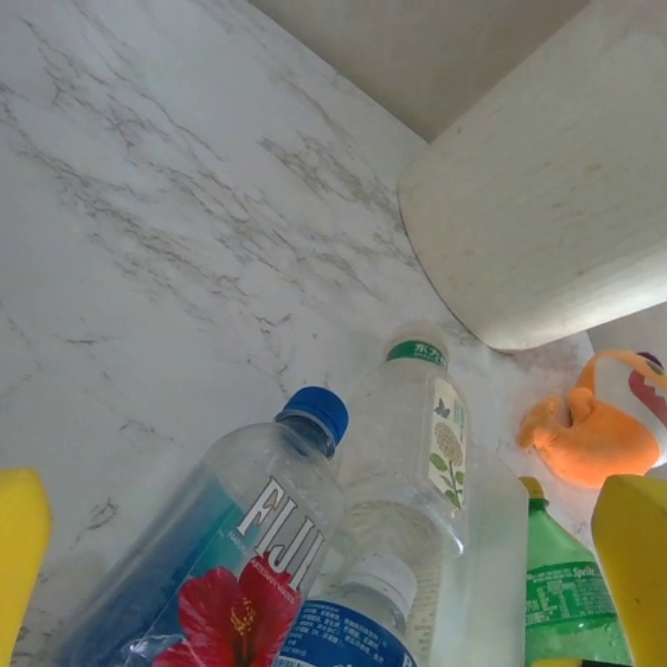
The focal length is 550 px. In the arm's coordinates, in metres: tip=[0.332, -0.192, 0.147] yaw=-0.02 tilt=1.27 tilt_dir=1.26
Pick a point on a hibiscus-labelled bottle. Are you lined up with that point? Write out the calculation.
Hibiscus-labelled bottle: at (210, 587)
Going straight down, the gripper lands at: (35, 598)
Gap right in the image ≈ 0.033 m
Gap up in the image ≈ 0.002 m
Image right, in the arm's axes = (cos(yaw), sin(yaw)) = (cos(-0.02), sin(-0.02)) = (1.000, -0.020)
Image up, in the arm's axes = (-sin(yaw), cos(yaw)) = (0.020, 1.000)
Move = gap right · image right + gap up · image up = 0.033 · (1.000, -0.020) + 0.002 · (0.020, 1.000) = (0.033, 0.001) m
Target = tip + move = (0.332, -0.192) + (0.033, 0.001) = (0.365, -0.191) m
Distance to move = √(0.033² + 0.001²) = 0.033 m
Lined up (within 0.02 m)? 0.033 ≥ 0.02, so no
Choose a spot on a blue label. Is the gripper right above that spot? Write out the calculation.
Blue label: at (331, 635)
Going straight down, the gripper lands at: (35, 598)
Gap right in the image ≈ 0.084 m
Gap up in the image ≈ -0.006 m
Image right, in the arm's axes = (cos(yaw), sin(yaw)) = (cos(-0.02), sin(-0.02)) = (1.000, -0.020)
Image up, in the arm's axes = (-sin(yaw), cos(yaw)) = (0.020, 1.000)
Move = gap right · image right + gap up · image up = 0.084 · (1.000, -0.020) + (-0.006) · (0.020, 1.000) = (0.084, -0.008) m
Target = tip + move = (0.332, -0.192) + (0.084, -0.008) = (0.416, -0.200) m
Distance to move = √(0.084² + (-0.008)²) = 0.084 m
Lined up (within 0.02 m)? 0.084 ≥ 0.02, so no
